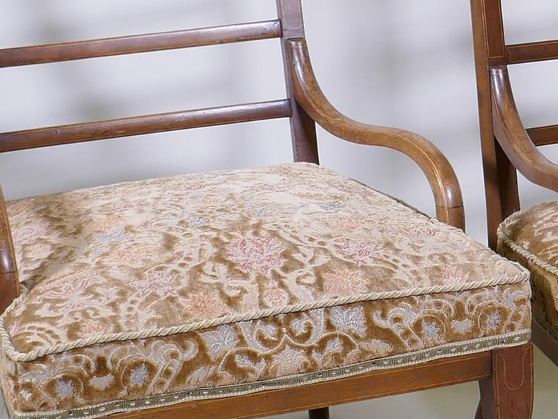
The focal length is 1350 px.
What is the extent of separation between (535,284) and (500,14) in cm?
40

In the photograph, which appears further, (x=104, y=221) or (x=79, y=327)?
(x=104, y=221)

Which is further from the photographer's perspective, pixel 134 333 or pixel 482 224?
pixel 482 224

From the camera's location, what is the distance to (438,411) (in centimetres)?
234

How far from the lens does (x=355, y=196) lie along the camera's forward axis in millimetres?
1826

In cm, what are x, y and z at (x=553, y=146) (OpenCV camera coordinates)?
(52, -12, 252)

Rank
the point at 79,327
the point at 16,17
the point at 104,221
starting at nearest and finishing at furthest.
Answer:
1. the point at 79,327
2. the point at 104,221
3. the point at 16,17

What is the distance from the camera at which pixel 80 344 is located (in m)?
1.48

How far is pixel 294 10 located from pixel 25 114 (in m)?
0.66

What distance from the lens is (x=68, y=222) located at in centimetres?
178

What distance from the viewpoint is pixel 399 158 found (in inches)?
102

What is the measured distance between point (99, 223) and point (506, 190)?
1.91 feet

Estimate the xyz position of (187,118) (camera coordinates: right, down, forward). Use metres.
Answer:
(-0.14, -0.14, 2.07)

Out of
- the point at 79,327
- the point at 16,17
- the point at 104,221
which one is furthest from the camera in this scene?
the point at 16,17

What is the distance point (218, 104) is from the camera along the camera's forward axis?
2.54 meters

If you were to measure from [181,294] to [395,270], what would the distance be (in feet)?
0.81

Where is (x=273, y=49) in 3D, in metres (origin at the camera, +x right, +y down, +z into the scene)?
(-0.01, -0.29, 2.49)

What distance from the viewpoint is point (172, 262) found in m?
1.58

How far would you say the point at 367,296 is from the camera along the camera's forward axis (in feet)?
5.06

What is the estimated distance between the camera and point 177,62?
8.25 feet

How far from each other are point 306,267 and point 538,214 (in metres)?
0.42

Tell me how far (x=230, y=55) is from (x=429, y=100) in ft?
1.27
